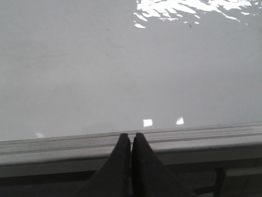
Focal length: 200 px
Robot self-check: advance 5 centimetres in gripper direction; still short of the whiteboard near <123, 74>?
Yep
